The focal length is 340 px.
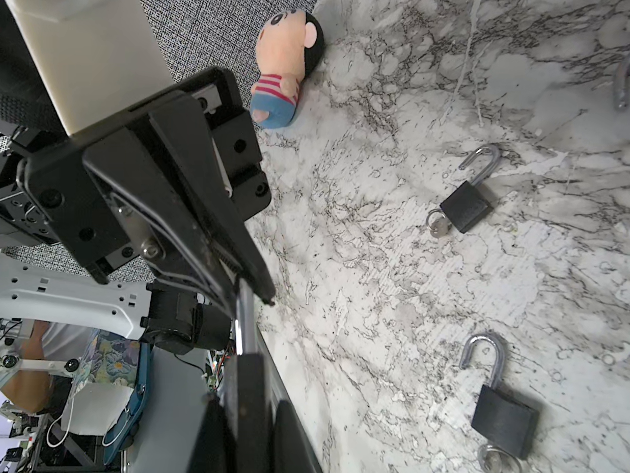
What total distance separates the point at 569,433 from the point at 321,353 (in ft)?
0.696

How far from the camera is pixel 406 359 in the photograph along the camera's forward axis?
31.0 centimetres

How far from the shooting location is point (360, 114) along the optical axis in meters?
0.446

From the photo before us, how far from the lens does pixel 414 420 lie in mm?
291

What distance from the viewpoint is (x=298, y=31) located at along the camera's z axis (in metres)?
0.505

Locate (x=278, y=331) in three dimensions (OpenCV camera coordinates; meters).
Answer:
(-0.053, 0.117, 0.453)

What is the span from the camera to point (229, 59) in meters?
0.666

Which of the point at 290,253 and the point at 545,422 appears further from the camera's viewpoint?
the point at 290,253

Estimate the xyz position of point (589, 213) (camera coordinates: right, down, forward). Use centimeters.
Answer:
(16.7, -1.4, 24.6)

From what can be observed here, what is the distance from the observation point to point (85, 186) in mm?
122

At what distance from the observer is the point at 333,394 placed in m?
0.358

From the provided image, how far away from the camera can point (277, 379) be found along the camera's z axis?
42.7 centimetres

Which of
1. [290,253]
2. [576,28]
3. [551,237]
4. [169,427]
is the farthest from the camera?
[169,427]

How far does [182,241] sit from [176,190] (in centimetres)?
2.6

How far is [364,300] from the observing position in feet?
1.178

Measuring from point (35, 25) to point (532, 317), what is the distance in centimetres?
30.0

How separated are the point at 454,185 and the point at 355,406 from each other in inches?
8.21

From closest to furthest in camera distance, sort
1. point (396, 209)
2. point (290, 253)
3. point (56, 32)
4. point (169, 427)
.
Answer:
point (56, 32), point (396, 209), point (290, 253), point (169, 427)

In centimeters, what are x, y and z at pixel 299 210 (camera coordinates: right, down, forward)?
(-2.7, -3.6, 48.9)

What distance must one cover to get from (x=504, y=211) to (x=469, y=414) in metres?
0.140

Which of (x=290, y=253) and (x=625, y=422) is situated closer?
(x=625, y=422)

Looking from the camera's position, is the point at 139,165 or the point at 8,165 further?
the point at 8,165

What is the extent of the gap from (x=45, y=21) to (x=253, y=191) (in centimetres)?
10.4
